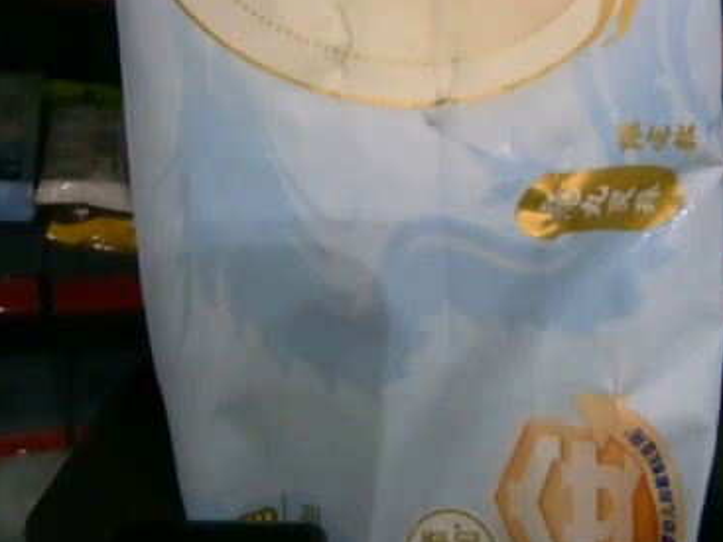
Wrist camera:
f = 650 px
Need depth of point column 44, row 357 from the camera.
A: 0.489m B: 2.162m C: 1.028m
C
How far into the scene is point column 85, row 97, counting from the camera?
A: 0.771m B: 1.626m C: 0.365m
A
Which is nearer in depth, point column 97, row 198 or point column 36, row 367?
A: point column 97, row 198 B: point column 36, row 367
A
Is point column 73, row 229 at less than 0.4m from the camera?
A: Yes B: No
B
